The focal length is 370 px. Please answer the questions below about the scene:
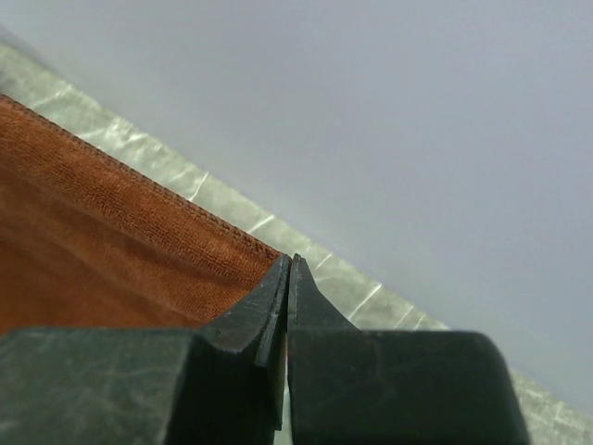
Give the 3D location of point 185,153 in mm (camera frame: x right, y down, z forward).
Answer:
(-137, -78, 422)

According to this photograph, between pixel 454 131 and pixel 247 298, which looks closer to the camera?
pixel 247 298

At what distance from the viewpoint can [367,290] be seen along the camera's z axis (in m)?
0.421

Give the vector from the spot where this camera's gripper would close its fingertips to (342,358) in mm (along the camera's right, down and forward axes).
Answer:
(9, -6, -117)

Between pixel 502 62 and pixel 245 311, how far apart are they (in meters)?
0.193

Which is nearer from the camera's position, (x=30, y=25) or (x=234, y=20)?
(x=234, y=20)

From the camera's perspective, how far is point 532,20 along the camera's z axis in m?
0.174

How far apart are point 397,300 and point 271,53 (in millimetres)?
302

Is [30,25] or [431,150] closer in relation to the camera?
[431,150]

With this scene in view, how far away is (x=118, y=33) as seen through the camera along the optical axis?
32.2 centimetres

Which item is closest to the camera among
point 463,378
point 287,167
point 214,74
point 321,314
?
point 463,378

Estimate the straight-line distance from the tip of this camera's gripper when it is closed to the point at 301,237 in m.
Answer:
0.277

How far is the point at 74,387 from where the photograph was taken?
1.21 inches

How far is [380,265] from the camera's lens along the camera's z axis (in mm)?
404

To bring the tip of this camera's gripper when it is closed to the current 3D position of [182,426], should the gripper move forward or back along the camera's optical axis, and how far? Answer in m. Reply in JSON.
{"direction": "back", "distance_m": 0.117}

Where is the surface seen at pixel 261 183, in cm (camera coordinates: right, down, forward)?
(-4.5, -4.1, 39.3)

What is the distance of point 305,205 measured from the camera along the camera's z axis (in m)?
0.385

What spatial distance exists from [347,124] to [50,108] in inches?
13.71

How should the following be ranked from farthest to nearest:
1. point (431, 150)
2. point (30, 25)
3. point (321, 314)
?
point (30, 25), point (431, 150), point (321, 314)

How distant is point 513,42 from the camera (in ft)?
0.605

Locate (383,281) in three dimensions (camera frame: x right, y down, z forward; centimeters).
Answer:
(9.2, 7.1, 42.6)

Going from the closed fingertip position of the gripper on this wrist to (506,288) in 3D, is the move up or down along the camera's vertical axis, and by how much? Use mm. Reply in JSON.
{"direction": "down", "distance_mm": 44}

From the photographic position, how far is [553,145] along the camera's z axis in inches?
8.44

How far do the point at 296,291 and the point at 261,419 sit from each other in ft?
0.129

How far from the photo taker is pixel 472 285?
35.3cm

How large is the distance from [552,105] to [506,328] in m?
0.268

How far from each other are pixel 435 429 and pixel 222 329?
0.056 metres
